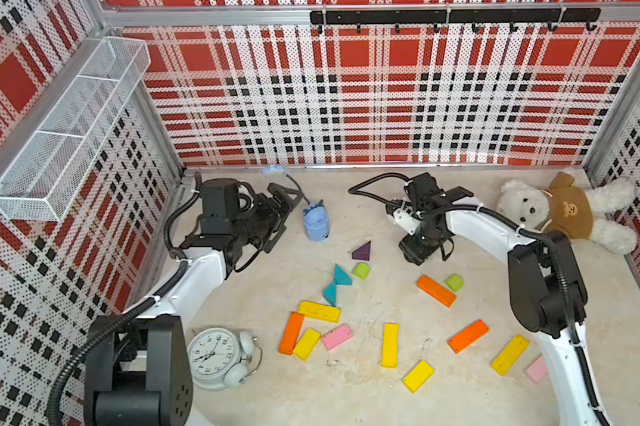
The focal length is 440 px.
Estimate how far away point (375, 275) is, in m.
1.02
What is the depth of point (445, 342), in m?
0.91
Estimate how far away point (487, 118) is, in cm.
117.8
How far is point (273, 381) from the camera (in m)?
0.87
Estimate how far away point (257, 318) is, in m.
0.94
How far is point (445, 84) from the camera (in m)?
1.09
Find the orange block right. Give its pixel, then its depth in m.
(462, 340), 0.908 m
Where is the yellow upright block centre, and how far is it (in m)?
(391, 359), 0.881 m
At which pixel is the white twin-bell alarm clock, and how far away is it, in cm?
(220, 360), 84.7 cm
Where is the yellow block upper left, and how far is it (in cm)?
(327, 313), 94.2 cm
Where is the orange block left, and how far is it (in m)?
(294, 324), 0.935 m
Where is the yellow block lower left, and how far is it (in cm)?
(310, 339), 90.9 cm
